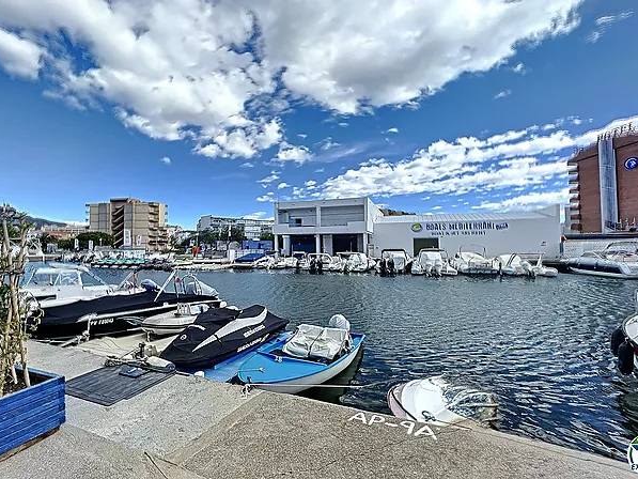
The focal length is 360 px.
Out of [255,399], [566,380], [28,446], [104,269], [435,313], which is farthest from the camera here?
[104,269]

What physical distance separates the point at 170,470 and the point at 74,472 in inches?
34.0

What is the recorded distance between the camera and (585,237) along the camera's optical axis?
72.1 meters

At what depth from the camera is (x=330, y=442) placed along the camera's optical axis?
3.93 meters

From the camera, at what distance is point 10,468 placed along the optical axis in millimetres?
3225

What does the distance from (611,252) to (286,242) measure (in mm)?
50135

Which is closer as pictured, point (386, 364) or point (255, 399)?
point (255, 399)

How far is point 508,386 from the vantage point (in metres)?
9.68

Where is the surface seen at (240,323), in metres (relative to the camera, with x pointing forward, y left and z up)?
(10.03, 2.20, -2.35)

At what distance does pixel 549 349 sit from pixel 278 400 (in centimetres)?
1179

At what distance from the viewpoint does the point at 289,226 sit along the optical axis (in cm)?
7154

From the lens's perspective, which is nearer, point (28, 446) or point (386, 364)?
point (28, 446)

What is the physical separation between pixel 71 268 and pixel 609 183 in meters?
98.5

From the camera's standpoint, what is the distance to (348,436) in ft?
13.3

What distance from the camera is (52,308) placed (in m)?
11.7

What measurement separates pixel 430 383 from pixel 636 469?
393 cm

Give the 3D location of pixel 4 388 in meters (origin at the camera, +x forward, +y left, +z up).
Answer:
(3.53, 3.20, -1.52)

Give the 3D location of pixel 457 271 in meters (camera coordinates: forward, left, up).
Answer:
(45.25, -16.90, -3.90)

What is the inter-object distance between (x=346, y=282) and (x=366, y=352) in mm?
25405

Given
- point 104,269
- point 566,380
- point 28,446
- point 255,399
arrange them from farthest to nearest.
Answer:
point 104,269
point 566,380
point 255,399
point 28,446

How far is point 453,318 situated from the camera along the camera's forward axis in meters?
18.5

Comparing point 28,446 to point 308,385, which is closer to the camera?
point 28,446

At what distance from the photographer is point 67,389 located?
5.37 meters
